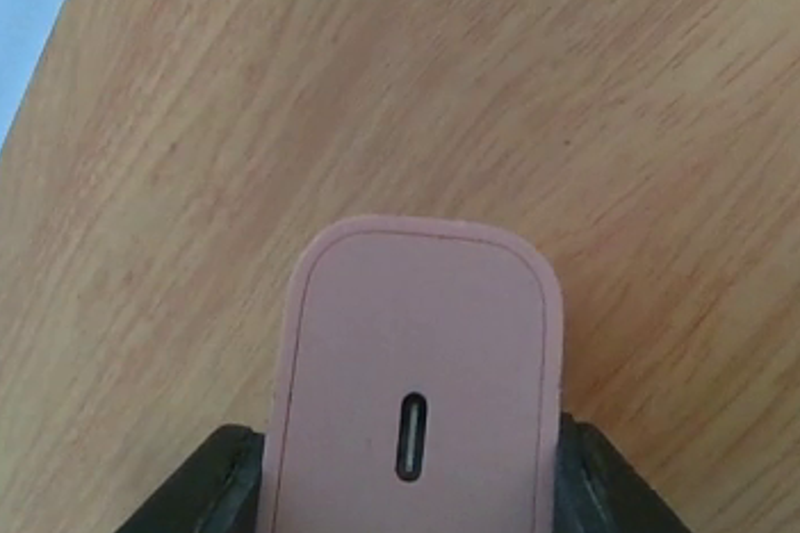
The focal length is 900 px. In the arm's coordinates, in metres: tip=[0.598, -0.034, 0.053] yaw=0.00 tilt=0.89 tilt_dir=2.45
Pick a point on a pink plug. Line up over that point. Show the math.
Pink plug: pixel (413, 438)
Going straight down, the gripper lands at: (406, 470)
Offset right in the image ≈ 0.008 m
Offset up in the image ≈ 0.006 m
Image right, in the arm's axes = (cos(yaw), sin(yaw)) = (cos(0.00), sin(0.00)) = (1.000, 0.000)
Image up, in the arm's axes = (-sin(yaw), cos(yaw)) = (0.000, 1.000)
Move = offset right × image right + offset up × image up = 0.008 × (1.000, 0.000) + 0.006 × (0.000, 1.000) = (0.008, 0.006) m
Goal = tip + move = (0.598, -0.034) + (0.008, 0.006) = (0.606, -0.028) m
Distance to move = √(0.008² + 0.006²) = 0.010 m
Lined up already (within 0.02 m)? 0.010 < 0.02, so yes
